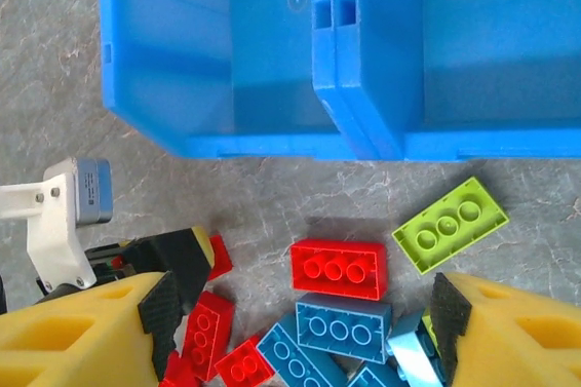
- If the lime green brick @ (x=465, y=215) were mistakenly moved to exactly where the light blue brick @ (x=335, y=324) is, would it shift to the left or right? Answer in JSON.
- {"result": "left"}
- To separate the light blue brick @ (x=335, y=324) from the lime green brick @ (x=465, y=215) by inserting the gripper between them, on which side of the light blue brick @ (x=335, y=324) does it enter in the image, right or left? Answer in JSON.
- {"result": "right"}
